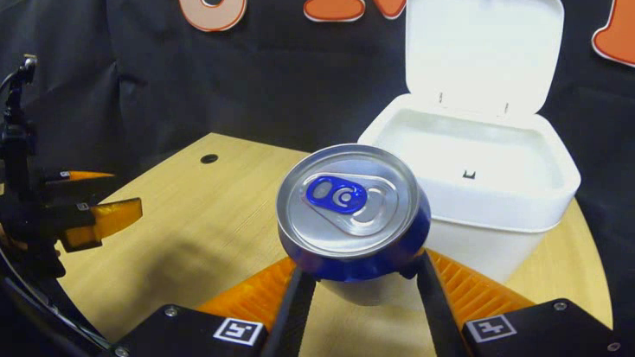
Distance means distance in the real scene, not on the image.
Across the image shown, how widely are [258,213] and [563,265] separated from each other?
0.524 metres

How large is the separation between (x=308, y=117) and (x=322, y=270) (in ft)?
1.689

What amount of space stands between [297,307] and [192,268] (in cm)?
34.0

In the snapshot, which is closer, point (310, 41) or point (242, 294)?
point (242, 294)

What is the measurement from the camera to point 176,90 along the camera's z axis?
67.1cm

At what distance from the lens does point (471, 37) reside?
9.51 inches

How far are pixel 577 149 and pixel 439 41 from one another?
1.335 feet

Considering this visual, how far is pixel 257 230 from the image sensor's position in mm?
442

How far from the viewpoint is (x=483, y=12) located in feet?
0.686

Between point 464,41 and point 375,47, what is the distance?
184mm

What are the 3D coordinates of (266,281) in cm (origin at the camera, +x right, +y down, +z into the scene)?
(-2.5, 5.5, 12.0)

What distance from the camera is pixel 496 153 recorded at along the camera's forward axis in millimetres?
312

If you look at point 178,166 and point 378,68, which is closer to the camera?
point 378,68

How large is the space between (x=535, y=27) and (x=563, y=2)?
155mm

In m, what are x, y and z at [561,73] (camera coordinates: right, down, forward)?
(0.391, -0.177, 0.288)

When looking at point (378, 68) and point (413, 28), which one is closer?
point (413, 28)

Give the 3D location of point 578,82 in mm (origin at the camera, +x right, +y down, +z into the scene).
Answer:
(430, -162, 280)

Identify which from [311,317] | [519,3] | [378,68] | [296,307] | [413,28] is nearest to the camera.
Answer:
[296,307]

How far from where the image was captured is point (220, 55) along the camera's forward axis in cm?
55.2

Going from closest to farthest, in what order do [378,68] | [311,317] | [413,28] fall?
[413,28], [311,317], [378,68]

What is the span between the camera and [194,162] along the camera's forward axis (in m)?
0.606

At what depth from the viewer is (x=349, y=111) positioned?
530mm

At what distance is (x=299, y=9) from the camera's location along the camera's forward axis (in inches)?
15.76
